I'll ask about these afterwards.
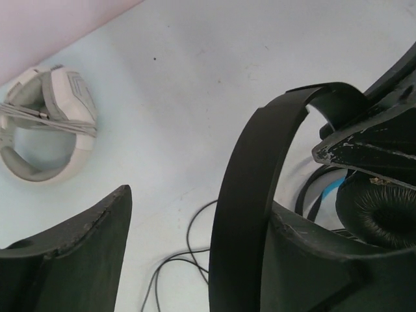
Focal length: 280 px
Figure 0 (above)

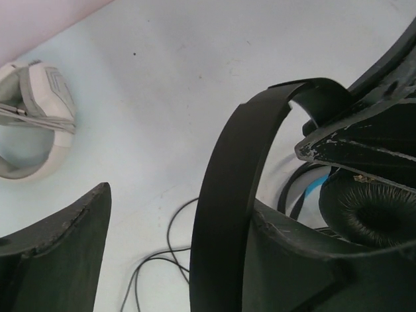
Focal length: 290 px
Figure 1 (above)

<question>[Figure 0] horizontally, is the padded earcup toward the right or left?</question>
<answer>Right</answer>
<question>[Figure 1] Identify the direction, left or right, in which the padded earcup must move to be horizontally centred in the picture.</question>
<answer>Left</answer>
